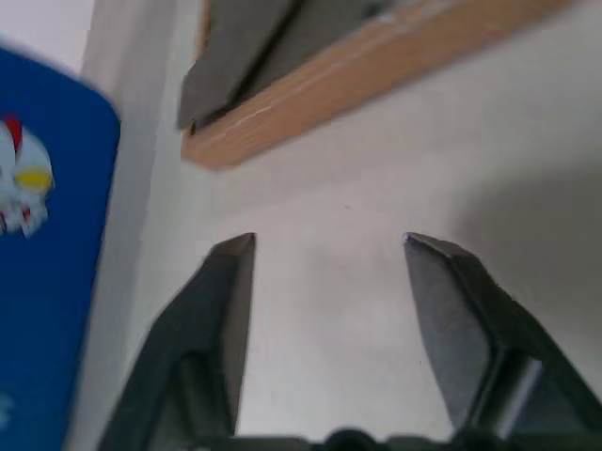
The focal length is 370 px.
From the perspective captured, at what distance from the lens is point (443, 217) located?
102 mm

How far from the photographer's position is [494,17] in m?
0.094

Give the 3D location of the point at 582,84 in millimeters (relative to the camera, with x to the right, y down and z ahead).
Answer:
(65, -33, 84)

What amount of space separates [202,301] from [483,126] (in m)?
0.084

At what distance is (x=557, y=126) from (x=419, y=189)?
0.121ft

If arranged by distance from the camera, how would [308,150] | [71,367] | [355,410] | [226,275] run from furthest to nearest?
[71,367] → [308,150] → [355,410] → [226,275]

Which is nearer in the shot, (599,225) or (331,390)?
(599,225)

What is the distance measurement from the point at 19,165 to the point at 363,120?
0.904ft

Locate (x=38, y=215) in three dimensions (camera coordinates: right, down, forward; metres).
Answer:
(-0.198, -0.008, 0.277)

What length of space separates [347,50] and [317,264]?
2.76 inches

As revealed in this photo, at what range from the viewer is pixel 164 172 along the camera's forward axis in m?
0.257

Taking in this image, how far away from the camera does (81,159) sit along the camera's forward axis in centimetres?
31.1

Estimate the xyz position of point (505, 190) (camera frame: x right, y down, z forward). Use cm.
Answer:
(5.1, -0.9, 9.2)

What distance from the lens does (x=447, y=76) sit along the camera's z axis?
0.357 feet

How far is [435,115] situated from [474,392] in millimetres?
77

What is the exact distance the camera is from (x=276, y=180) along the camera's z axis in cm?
16.2

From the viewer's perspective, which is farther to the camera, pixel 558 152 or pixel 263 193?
pixel 263 193

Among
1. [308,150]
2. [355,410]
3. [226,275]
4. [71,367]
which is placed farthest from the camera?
[71,367]

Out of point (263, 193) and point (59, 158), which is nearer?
point (263, 193)

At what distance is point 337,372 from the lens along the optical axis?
116 mm

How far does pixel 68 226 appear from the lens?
0.292 meters

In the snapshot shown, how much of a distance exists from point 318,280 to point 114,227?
0.239 meters

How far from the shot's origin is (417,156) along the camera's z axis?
0.368ft
